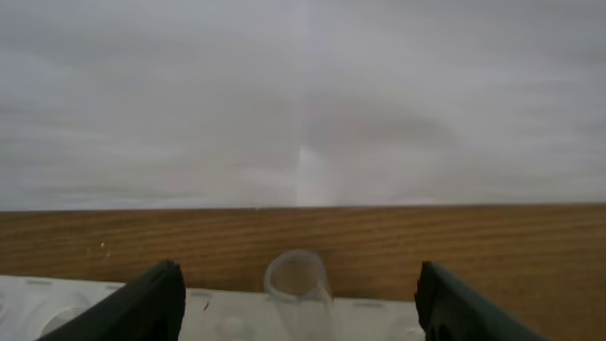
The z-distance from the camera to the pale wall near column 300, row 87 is 9.1 in.
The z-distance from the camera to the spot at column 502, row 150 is 10.6 in.
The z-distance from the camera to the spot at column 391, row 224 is 11.0 in.
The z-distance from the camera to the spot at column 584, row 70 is 9.2 in.
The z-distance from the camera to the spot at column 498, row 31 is 8.4 in.
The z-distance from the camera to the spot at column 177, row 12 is 7.9 in.
